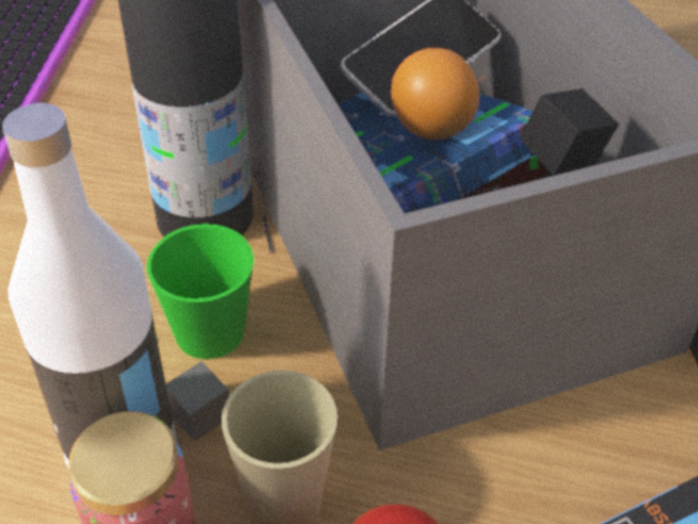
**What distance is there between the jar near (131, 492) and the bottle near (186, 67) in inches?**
Measured in 3D, the distance from the jar near (131, 492) to the bottle near (186, 67) is 12.2 inches.

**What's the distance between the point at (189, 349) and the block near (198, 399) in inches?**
The distance separating the point at (189, 349) and the block near (198, 399) is roughly 2.7 inches.

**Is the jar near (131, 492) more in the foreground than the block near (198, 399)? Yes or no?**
yes

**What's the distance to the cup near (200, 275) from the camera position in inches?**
The camera sees the cup near (200, 275) at a depth of 29.2 inches.

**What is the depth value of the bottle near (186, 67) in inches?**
Along the camera's viewing axis, the bottle near (186, 67) is 26.5 inches out.

